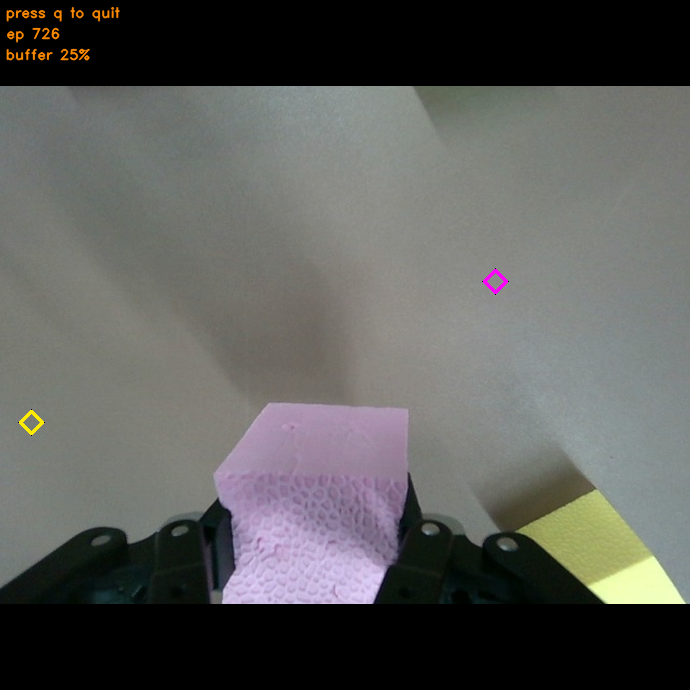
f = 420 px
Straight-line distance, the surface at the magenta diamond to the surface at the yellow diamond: 12.7 inches.
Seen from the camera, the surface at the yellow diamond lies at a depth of 11.4 inches.
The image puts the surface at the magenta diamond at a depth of 9.4 inches.
